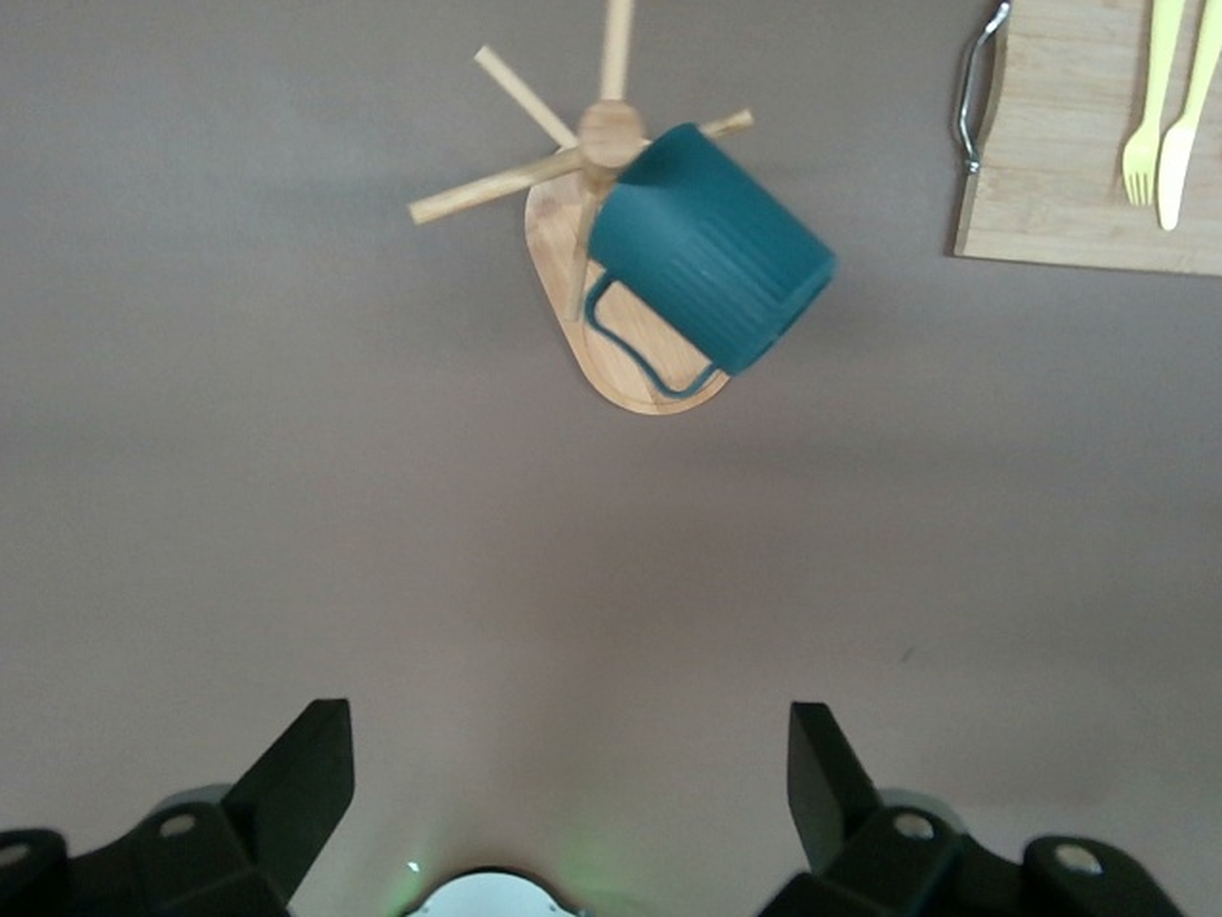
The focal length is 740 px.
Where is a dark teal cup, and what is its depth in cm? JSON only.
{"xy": [690, 234], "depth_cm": 31.9}
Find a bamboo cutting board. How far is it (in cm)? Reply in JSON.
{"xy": [1045, 201], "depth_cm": 56.4}
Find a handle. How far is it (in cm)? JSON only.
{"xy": [969, 142], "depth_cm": 55.6}
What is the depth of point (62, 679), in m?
0.643
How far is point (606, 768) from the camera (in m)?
0.708
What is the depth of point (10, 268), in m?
0.545
